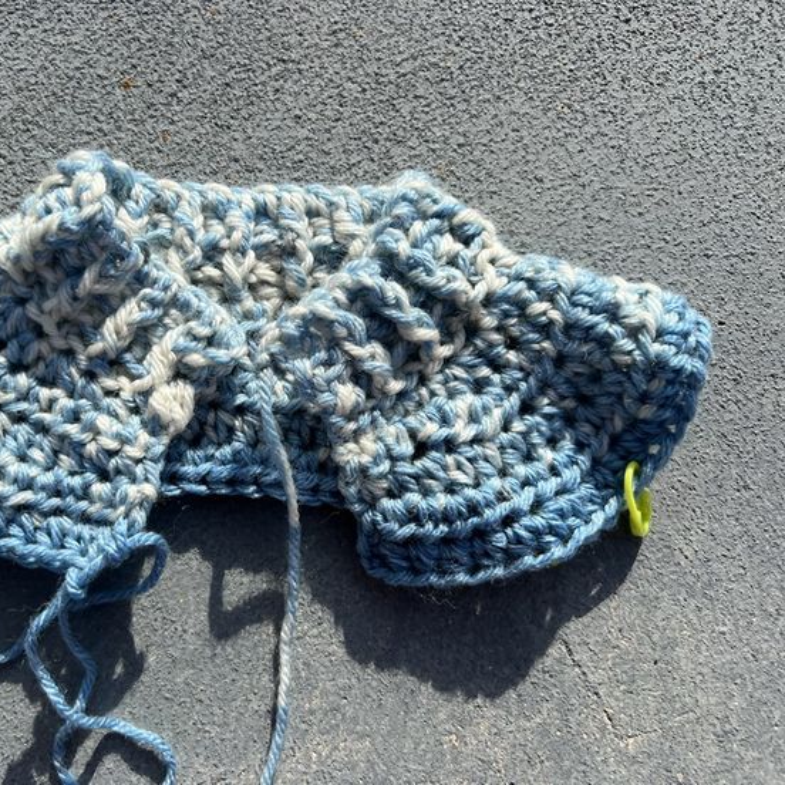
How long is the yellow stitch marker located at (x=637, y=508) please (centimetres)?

2.1 centimetres.

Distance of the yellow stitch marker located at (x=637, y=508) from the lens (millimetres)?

360 millimetres.

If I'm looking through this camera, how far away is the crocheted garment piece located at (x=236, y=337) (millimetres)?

351 millimetres.

